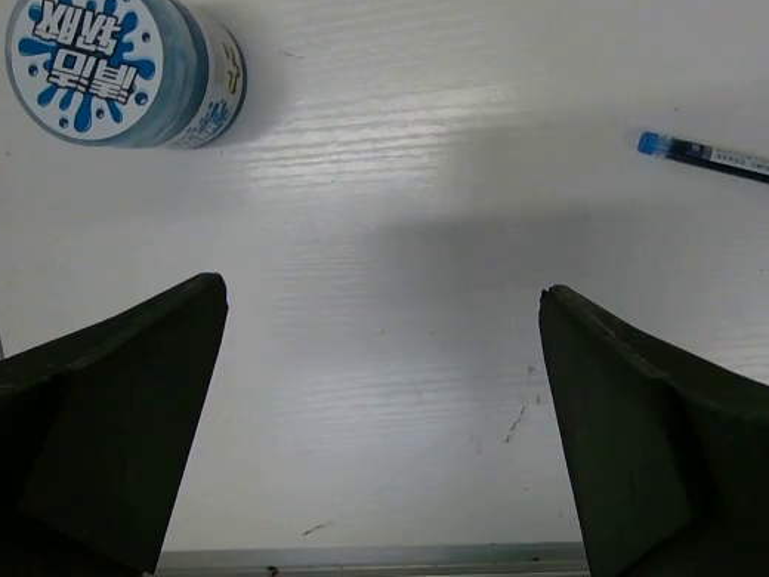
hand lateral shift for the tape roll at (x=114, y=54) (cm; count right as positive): -9.6
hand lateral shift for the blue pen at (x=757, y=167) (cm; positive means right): 15.5
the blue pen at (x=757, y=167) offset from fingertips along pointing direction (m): 0.092
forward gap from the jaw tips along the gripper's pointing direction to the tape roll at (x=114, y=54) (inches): 3.7
